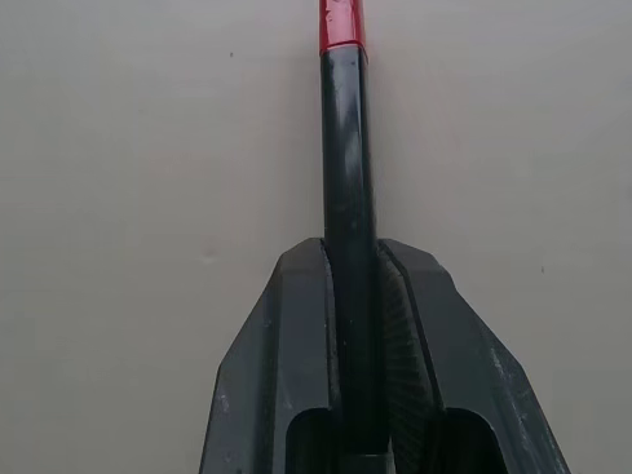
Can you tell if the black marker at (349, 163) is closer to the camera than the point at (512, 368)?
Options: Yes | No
No
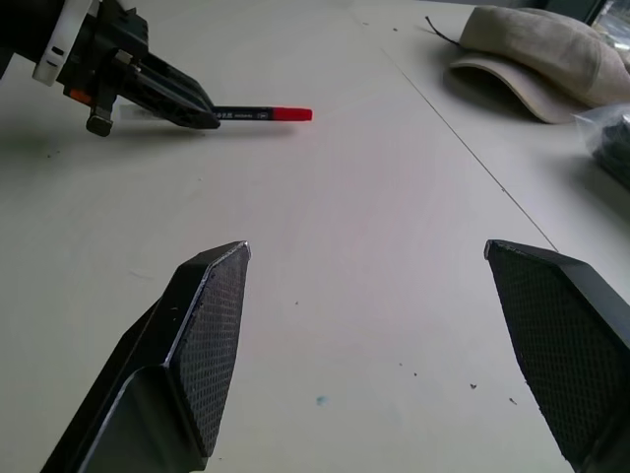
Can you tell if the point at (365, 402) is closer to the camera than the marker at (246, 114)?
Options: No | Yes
Yes
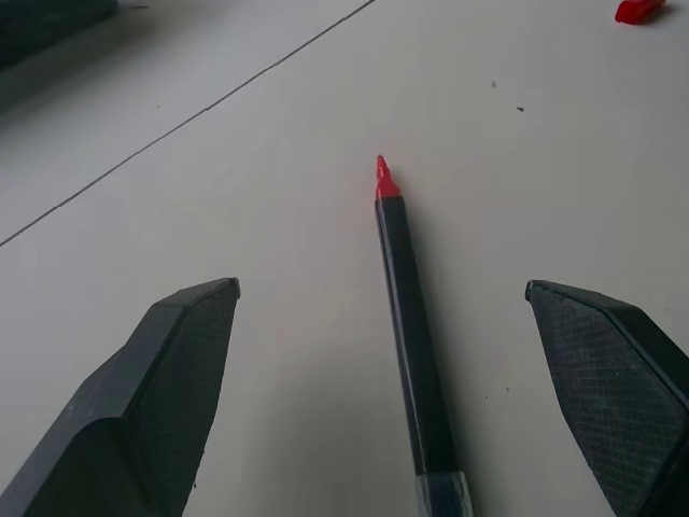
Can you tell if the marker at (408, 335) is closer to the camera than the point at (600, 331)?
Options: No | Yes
No
